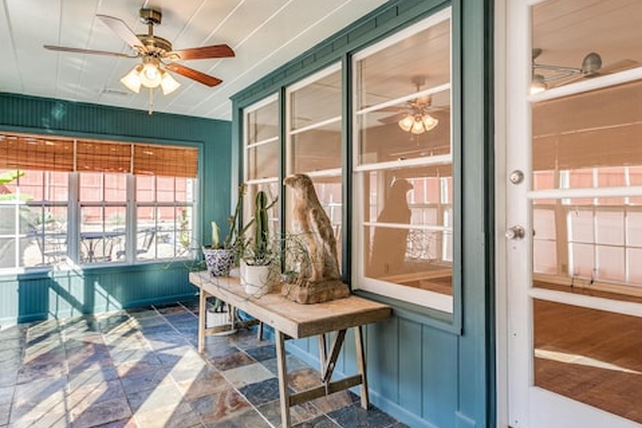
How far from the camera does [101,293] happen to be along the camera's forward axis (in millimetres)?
5066

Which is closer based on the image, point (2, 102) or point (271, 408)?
point (271, 408)

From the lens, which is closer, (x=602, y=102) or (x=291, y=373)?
(x=602, y=102)

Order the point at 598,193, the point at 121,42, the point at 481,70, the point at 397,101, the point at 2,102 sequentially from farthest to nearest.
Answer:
1. the point at 2,102
2. the point at 121,42
3. the point at 397,101
4. the point at 481,70
5. the point at 598,193

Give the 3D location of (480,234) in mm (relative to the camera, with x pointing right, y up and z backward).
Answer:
(756, -93, -1962)

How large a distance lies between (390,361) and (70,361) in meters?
2.65

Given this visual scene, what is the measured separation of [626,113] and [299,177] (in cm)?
181

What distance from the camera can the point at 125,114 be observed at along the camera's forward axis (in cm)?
520

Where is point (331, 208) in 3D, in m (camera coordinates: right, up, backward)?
(0.09, 0.05, -3.22)

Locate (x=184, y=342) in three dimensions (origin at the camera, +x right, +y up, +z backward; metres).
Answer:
(-1.25, -1.17, -3.94)

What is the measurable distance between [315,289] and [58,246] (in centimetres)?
375

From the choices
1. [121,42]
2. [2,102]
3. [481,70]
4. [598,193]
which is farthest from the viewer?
[2,102]

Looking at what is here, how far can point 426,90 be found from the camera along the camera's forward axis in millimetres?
2381

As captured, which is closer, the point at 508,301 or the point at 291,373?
the point at 508,301

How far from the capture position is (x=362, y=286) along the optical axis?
2.91 m

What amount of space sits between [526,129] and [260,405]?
7.34 ft

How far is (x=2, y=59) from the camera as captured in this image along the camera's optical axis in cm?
349

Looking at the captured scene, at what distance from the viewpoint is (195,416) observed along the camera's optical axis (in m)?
2.61

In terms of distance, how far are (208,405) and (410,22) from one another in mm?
2666

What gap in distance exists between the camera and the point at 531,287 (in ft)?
6.07

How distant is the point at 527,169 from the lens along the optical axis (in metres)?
1.86

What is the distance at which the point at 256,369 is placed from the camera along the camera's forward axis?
329cm

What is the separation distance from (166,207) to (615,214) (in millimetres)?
5053
